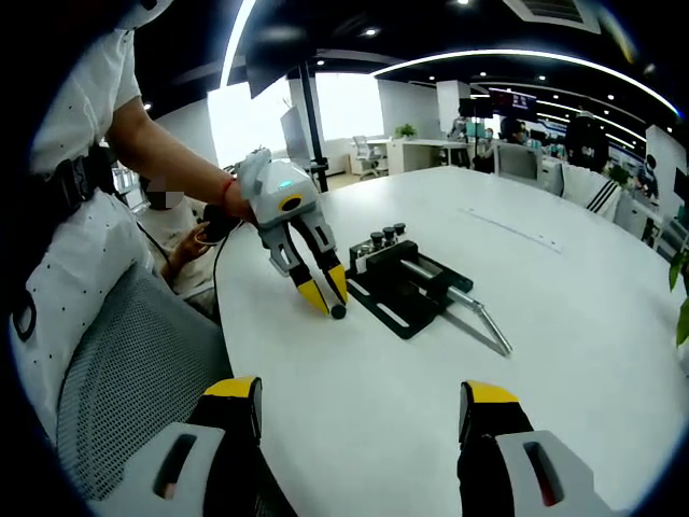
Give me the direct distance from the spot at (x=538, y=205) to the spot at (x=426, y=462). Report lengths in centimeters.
81.4 cm
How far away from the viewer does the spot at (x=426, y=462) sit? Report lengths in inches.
5.2 in
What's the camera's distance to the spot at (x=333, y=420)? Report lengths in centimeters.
17.5 cm
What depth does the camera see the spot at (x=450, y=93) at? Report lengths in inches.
152.5 in
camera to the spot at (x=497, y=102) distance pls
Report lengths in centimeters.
170.1 cm
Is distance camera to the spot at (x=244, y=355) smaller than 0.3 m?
Yes
